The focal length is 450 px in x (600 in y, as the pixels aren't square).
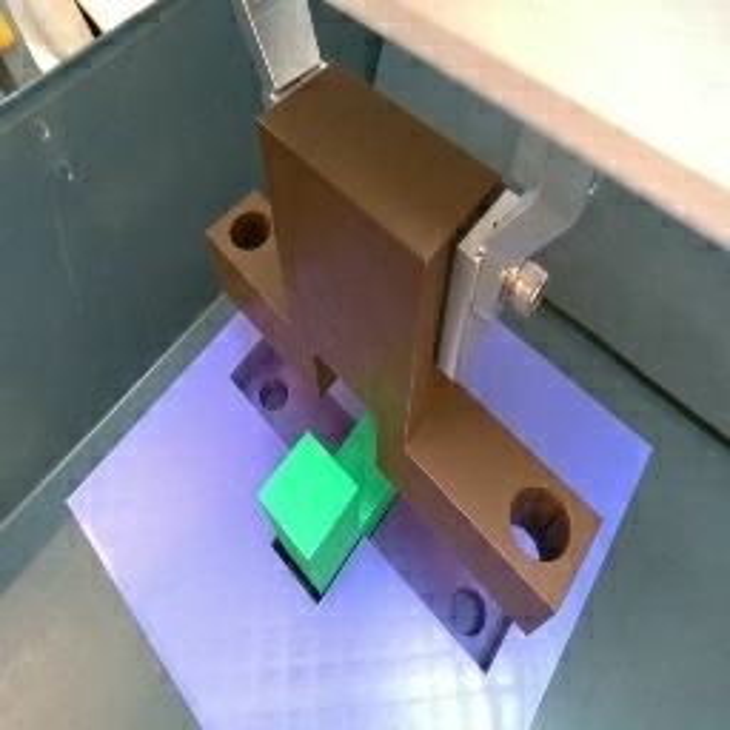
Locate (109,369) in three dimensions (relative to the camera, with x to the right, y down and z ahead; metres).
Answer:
(-0.173, 0.003, 0.310)

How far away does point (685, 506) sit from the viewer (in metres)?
0.286

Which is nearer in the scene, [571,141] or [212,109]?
[571,141]

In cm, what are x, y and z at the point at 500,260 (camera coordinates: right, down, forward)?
(3.4, -1.8, 10.4)

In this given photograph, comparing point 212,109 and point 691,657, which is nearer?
point 691,657

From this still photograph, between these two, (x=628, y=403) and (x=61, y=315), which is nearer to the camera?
(x=61, y=315)

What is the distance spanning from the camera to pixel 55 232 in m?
0.263

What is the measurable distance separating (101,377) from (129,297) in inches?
1.83

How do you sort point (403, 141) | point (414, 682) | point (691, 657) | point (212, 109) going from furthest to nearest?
point (212, 109)
point (691, 657)
point (414, 682)
point (403, 141)

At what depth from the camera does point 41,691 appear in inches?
9.85

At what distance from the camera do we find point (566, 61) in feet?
0.212

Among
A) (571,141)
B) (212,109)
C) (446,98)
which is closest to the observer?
(571,141)

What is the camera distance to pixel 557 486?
153 millimetres

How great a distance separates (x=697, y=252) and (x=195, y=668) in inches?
13.88

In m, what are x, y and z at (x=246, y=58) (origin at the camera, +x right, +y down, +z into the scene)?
(-0.078, -0.162, 0.312)

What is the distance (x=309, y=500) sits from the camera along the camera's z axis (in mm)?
181

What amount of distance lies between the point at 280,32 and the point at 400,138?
4.6 cm

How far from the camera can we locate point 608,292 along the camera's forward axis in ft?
1.055

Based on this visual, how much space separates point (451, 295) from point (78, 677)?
27.3 centimetres

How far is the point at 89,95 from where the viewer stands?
255 mm

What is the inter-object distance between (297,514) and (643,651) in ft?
0.714

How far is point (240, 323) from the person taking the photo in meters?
0.282

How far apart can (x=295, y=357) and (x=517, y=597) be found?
11.4cm
